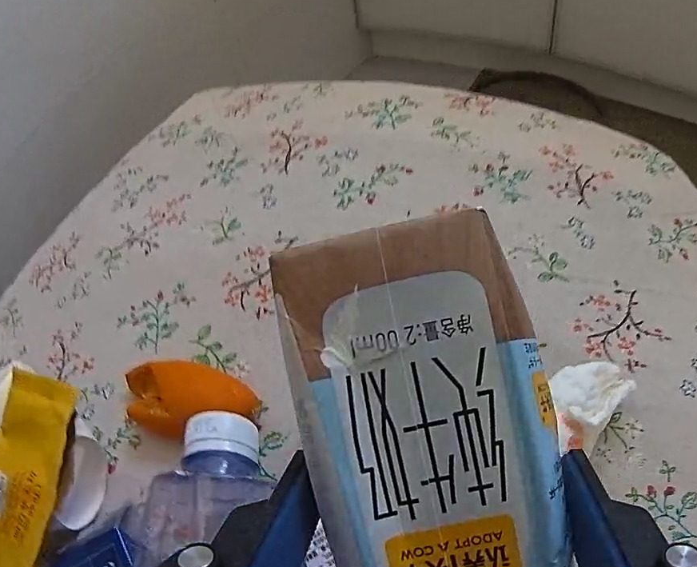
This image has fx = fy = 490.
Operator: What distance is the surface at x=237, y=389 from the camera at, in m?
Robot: 0.236 meters
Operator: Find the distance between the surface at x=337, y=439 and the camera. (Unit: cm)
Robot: 9.8 centimeters
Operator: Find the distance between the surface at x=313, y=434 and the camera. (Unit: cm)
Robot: 10.0 centimeters
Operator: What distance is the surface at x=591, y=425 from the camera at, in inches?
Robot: 7.0 inches
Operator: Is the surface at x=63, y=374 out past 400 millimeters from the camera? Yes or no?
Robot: no
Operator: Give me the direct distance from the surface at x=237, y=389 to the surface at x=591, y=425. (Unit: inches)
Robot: 6.5 inches
